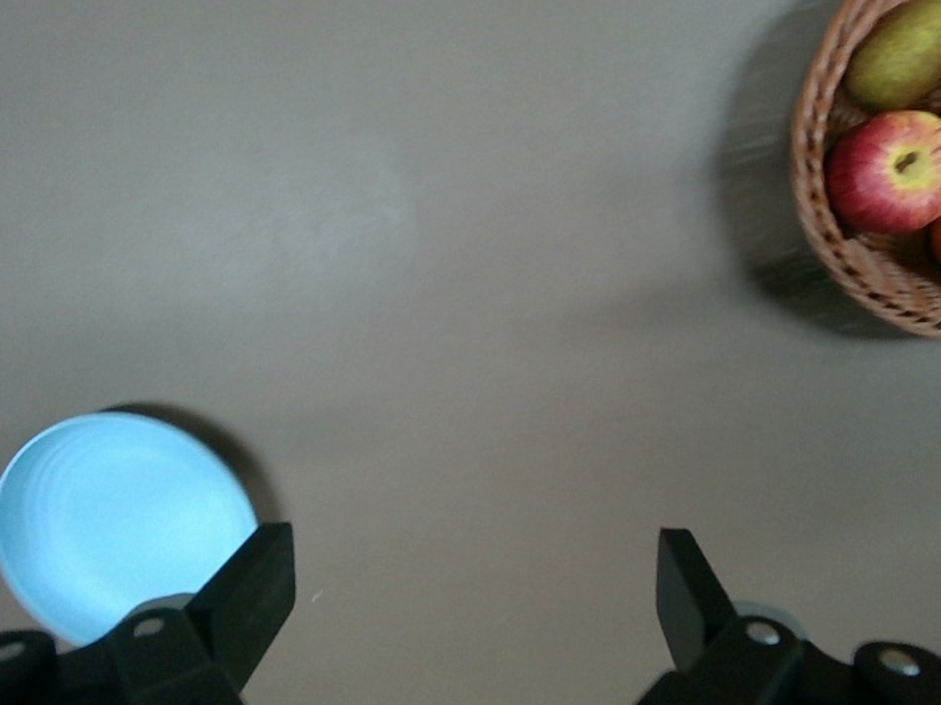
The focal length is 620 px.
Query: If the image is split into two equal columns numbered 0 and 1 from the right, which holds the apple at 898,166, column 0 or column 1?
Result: column 0
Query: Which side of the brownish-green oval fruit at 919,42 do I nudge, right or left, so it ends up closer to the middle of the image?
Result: right
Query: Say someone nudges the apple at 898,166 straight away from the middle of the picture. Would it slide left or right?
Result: right
